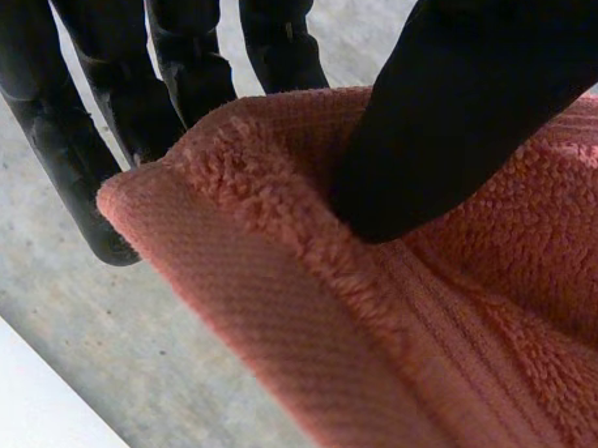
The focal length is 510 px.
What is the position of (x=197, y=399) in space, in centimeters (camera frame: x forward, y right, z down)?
(67.6, -13.8, 23.9)

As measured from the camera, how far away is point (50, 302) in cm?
69.9

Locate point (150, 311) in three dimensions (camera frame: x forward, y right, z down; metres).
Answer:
(0.690, -0.205, 0.121)

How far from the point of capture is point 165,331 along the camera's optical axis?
68.7 cm

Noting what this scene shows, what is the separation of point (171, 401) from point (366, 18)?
59.1cm

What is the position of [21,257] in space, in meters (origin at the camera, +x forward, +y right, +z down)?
(0.706, -0.400, 0.048)

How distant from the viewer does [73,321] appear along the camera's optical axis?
0.696 metres

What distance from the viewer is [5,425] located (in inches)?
23.37

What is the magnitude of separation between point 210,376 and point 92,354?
174 millimetres

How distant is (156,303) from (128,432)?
0.185m

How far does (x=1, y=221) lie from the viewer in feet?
2.328

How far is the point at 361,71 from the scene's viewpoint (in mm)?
731

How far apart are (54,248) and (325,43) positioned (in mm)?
480

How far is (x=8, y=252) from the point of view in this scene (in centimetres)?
70.7

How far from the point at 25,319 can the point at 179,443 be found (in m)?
0.284

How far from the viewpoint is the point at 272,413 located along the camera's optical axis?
67.2 centimetres

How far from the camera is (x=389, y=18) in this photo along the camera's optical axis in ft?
2.397
